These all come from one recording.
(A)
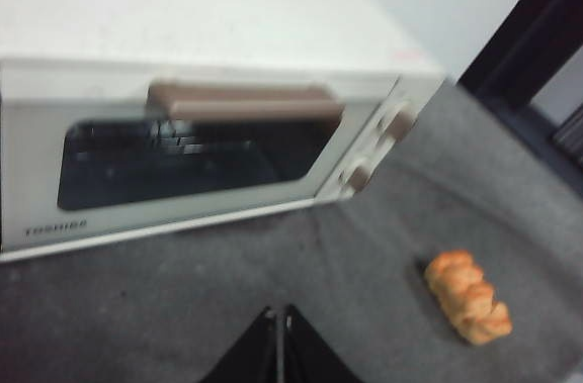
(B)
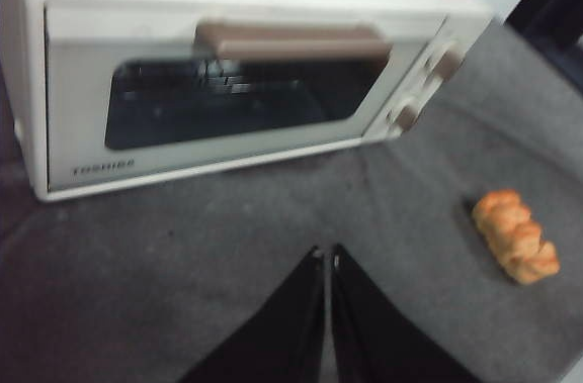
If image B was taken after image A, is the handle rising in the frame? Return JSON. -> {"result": "yes"}
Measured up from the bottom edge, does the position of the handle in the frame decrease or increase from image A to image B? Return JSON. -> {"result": "increase"}
